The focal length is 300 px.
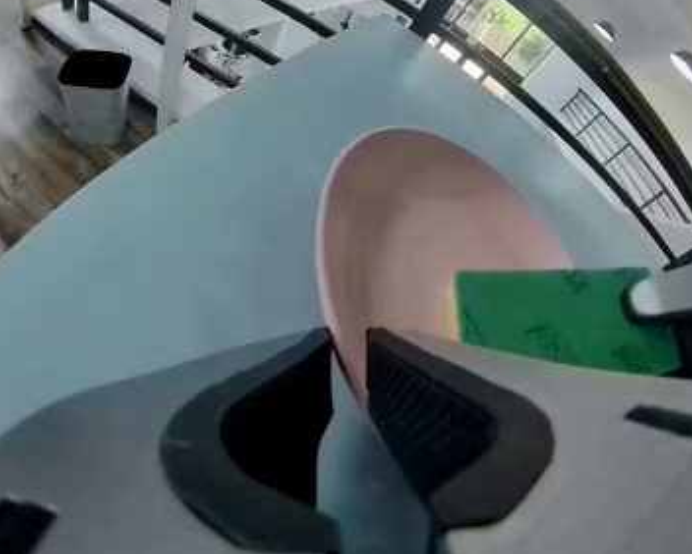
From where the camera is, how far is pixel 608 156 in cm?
456.2

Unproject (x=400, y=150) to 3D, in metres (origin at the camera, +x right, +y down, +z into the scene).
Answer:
(0.035, -0.080, 0.176)

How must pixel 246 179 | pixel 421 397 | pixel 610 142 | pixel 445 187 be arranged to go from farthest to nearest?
pixel 610 142 → pixel 445 187 → pixel 246 179 → pixel 421 397

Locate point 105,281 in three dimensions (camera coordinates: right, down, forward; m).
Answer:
(-0.099, 0.008, 0.107)

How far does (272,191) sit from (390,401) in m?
0.124

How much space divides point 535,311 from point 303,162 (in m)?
0.169

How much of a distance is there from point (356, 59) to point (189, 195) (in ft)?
0.938

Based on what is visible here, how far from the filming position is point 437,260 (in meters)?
0.196

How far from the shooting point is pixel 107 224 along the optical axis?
0.113 metres

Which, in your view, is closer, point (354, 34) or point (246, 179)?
point (246, 179)

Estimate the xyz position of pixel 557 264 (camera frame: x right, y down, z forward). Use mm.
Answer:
(171, -2, 217)

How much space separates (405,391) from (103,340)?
110 mm

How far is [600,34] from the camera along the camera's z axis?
367.1 cm

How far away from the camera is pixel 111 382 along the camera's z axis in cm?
9.7

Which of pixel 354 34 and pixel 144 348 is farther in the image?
pixel 354 34

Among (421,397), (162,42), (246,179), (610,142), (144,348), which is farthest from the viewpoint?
(610,142)

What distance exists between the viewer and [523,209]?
226 mm

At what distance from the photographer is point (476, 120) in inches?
15.38

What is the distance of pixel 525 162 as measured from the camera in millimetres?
412

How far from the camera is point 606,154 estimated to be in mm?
4595

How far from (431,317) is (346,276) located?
60mm

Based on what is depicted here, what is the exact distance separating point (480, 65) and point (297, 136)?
702mm
